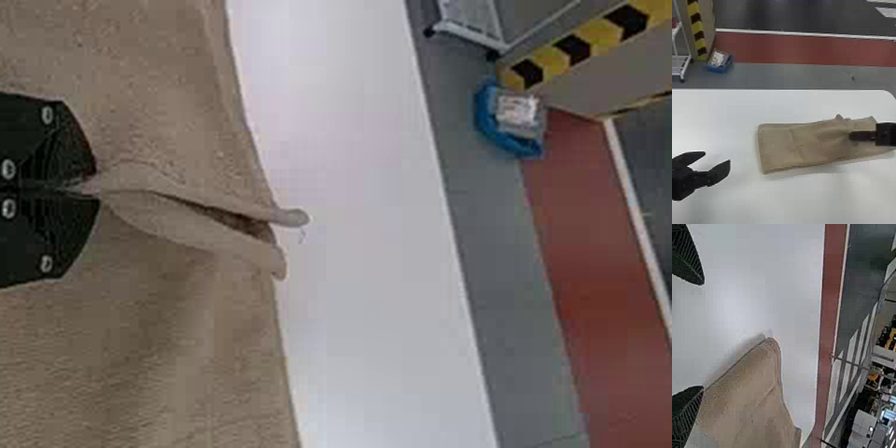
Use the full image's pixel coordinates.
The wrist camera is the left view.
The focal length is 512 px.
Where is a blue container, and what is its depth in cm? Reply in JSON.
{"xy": [489, 127], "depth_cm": 189.9}
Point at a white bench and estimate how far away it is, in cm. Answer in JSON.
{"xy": [351, 198], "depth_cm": 39.6}
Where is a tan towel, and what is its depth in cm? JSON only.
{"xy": [80, 373], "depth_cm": 24.8}
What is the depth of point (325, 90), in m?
0.419
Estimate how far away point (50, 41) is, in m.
0.294
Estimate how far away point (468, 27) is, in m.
1.997
